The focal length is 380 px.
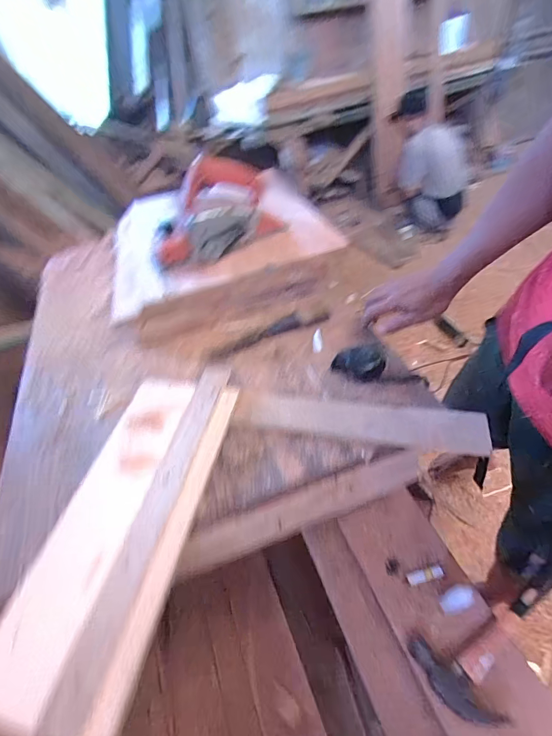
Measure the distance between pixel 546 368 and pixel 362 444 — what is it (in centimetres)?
22.5

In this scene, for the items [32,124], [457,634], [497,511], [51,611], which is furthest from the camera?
[32,124]

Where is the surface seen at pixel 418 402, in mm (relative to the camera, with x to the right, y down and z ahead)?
(197, 47, 520)

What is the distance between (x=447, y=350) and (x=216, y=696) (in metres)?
1.70

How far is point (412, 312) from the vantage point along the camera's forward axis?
1.896 ft

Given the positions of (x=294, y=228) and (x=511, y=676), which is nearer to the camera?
(x=511, y=676)

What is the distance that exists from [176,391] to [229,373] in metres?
0.09

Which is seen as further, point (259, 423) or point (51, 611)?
point (259, 423)

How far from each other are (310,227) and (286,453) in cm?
52.2

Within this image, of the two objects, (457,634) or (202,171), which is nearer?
(457,634)

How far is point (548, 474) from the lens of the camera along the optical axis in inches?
21.02

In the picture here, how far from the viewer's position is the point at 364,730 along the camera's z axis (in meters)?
0.78

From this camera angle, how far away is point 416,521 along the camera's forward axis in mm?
568

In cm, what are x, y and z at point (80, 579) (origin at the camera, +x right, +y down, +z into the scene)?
(-21.8, 23.5, 41.9)

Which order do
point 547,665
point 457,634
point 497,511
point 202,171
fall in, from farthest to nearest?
point 497,511 → point 547,665 → point 202,171 → point 457,634

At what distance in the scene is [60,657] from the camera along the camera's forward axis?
362 millimetres

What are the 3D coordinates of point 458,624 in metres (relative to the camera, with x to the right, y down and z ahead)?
(0.229, 0.320, 0.470)

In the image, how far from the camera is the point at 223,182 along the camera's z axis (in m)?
0.71

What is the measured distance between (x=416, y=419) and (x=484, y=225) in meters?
0.27

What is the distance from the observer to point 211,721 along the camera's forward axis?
0.82 metres

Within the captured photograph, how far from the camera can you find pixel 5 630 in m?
0.40

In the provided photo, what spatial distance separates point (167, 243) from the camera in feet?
2.33

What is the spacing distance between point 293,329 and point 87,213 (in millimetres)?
1710
